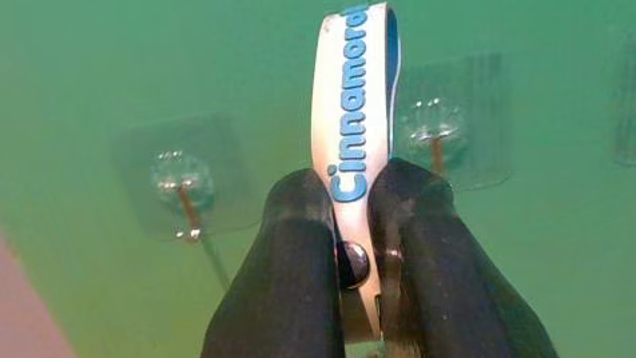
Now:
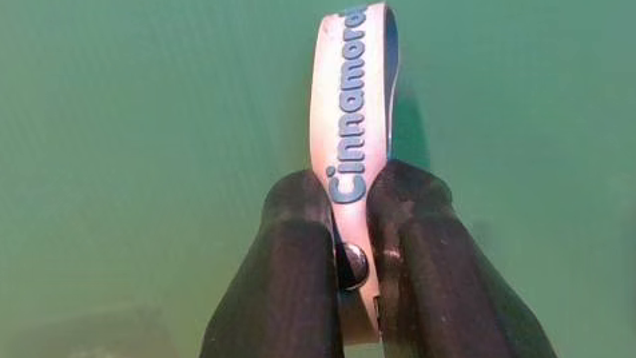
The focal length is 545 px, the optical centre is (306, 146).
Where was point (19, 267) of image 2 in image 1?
[123, 76]
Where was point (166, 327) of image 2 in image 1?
[236, 134]
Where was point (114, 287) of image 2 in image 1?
[197, 97]
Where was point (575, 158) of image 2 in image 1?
[579, 1]
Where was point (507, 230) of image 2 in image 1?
[518, 62]
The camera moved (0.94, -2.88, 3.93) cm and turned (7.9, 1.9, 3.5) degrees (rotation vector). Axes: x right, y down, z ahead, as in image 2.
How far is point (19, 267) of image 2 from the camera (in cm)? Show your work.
Match in image 1: (123, 76)
Lens distortion: small
Without the rotation = (123, 76) rotated by (-7.9, -1.9, -3.5) degrees = (102, 163)
Parallax in y = 163 − 267 = -104 px
Pixels from centre = 163 − 146 = 17 px
Depth = (focal length × move down − pixels from centre × move ahead) / parallax = (545 × (-2.88) − 17 × 3.93) / (-104) = (-1569.6 − 66.81) / (-104) = -1636.41 / (-104) = 15.7 cm
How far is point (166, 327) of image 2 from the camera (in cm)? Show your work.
Match in image 1: (236, 134)
Lens distortion: small
Without the rotation = (236, 134) rotated by (-7.9, -1.9, -3.5) degrees = (219, 214)
Parallax in y = 214 − 327 = -113 px
Pixels from centre = 214 − 146 = 68 px
Depth = (focal length × move down − pixels from centre × move ahead) / parallax = (545 × (-2.88) − 68 × 3.93) / (-113) = (-1569.6 − 267.24) / (-113) = -1836.84 / (-113) = 16.3 cm
